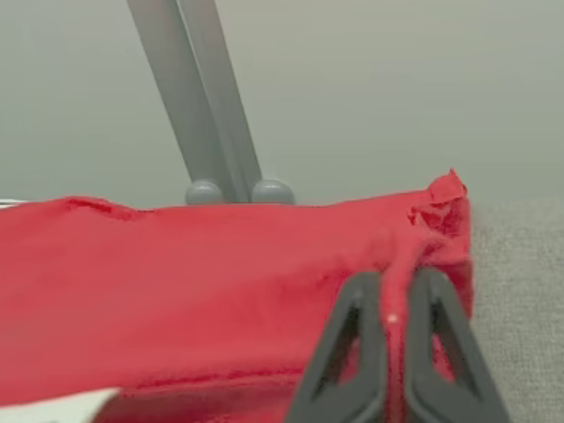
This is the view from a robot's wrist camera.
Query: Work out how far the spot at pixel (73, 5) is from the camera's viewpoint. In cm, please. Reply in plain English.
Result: In camera coordinates, the spot at pixel (73, 5) has a depth of 65.2 cm.
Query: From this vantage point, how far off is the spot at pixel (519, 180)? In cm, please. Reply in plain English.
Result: The depth of the spot at pixel (519, 180) is 64.6 cm.
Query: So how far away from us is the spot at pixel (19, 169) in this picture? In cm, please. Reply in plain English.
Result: In camera coordinates, the spot at pixel (19, 169) has a depth of 76.0 cm.
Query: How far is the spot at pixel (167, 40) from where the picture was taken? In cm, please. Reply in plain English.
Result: The z-distance from the camera to the spot at pixel (167, 40) is 65.2 cm.
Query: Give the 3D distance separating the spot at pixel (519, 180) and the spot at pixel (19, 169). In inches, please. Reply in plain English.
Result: The Euclidean distance from the spot at pixel (519, 180) to the spot at pixel (19, 169) measures 19.3 in.
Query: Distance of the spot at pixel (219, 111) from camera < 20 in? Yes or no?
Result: No
